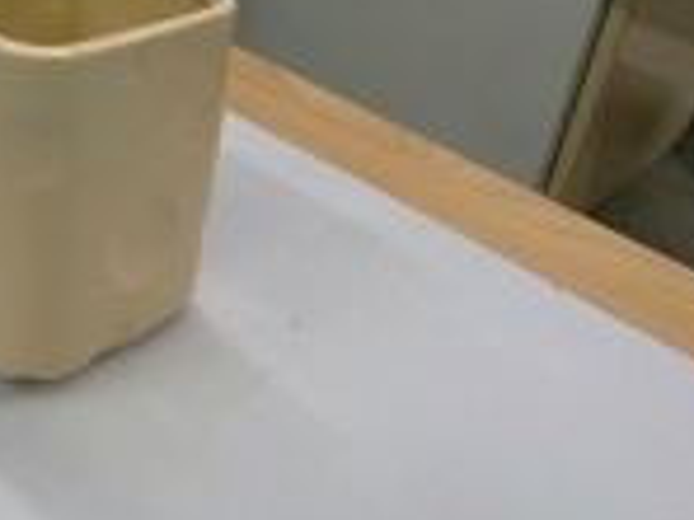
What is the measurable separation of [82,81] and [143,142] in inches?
1.21

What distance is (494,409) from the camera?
1.072 ft

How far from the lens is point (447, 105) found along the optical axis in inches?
62.90

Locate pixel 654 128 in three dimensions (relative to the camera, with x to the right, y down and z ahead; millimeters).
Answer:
(517, -226, 1813)

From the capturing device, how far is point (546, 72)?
148.9 cm

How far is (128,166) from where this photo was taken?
0.855 feet

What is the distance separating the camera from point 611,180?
1.76 meters

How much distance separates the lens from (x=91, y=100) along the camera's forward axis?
0.24 metres

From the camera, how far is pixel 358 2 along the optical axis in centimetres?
161.6

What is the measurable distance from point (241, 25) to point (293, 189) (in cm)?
141.4

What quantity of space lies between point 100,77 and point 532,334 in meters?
0.19

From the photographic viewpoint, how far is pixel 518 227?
0.46m

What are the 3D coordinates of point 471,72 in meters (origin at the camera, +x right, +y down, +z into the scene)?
(0.181, -0.281, 1.554)

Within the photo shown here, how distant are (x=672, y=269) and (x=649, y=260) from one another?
10 millimetres

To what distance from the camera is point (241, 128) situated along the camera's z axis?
44.7 cm

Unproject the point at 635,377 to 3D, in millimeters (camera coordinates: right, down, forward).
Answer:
(94, 39, 355)

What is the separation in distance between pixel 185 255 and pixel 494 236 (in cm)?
18.3
